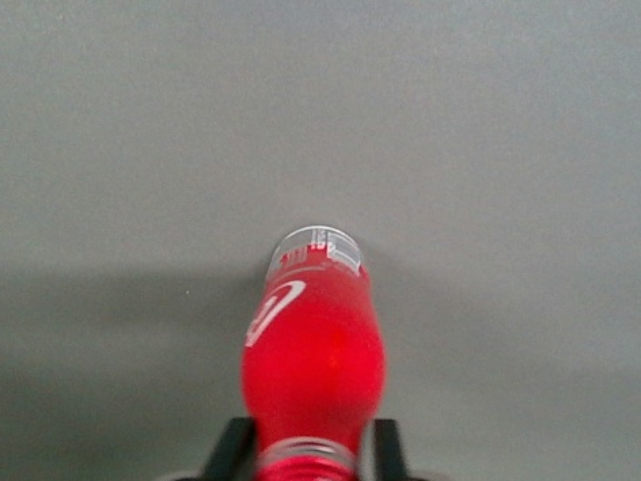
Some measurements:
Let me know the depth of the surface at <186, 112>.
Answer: 27.0 centimetres
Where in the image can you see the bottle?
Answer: <311, 349>
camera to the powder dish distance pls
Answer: I'd need a view that shows the powder dish, and this one doesn't.
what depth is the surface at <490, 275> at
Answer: 28.9 centimetres
